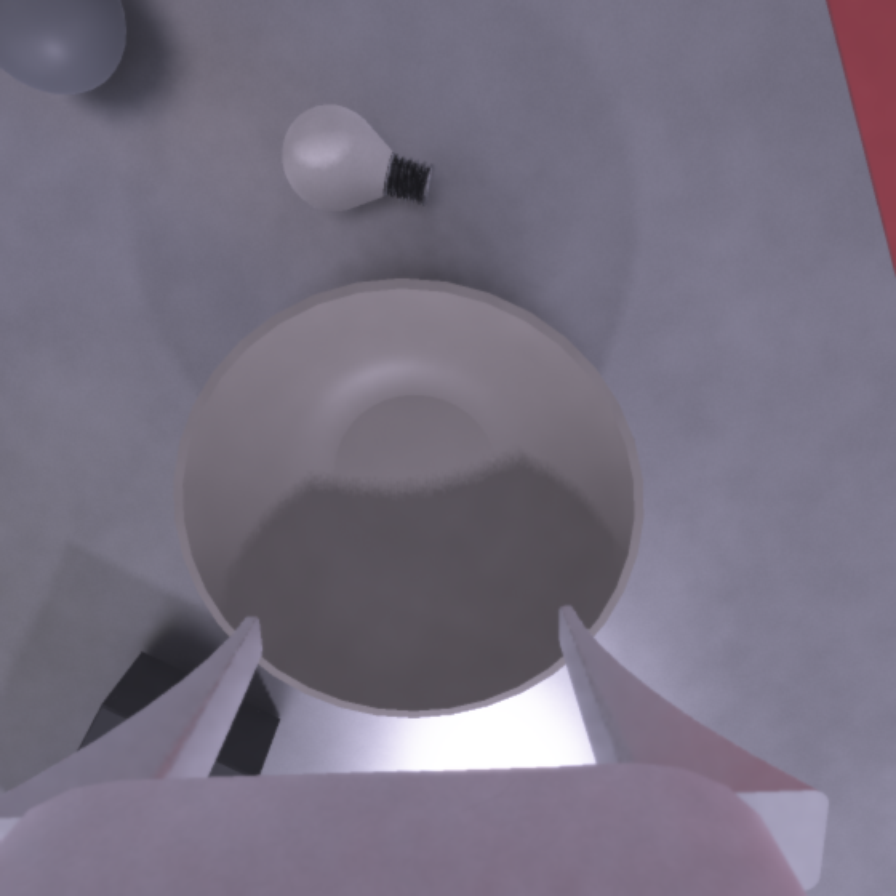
Q: I wonder which is closer to the gripper fingertips, the ball or the bulb.
[1] the ball
[2] the bulb
A: 2
Q: Is the bowl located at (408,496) less than 7 centimeters from where the fingers end?
[1] Yes
[2] No
A: 2
Q: Point (172,594) sideways from the fingers: how far?
[1] left: 10.5 centimeters
[2] right: 10.5 centimeters
A: 1
